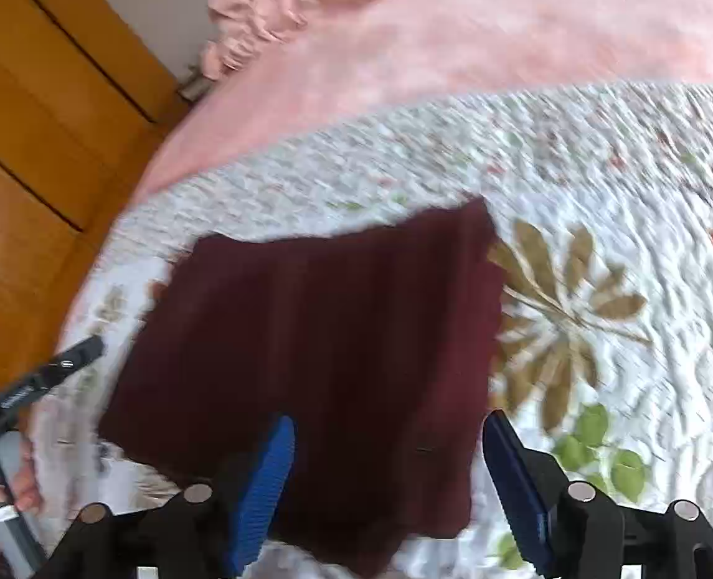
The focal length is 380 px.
Query: Please estimate how far the point at (652, 494) lies from the point at (505, 58). In cm, please.
Result: It comes to 48.4 centimeters.
Query: What distance is the point at (235, 243) from the camera at in cm?
Result: The depth is 34.6 centimeters.
Query: depth of the point at (652, 494)
In cm, please.
Result: 13.2 centimeters.
Query: what depth is the point at (677, 148) at
In cm, please.
Result: Roughly 21.8 centimeters from the viewpoint.
Query: By what amount is the point at (439, 71) deeper than the point at (255, 309) in cm?
Result: I'd say 18.4 centimeters.
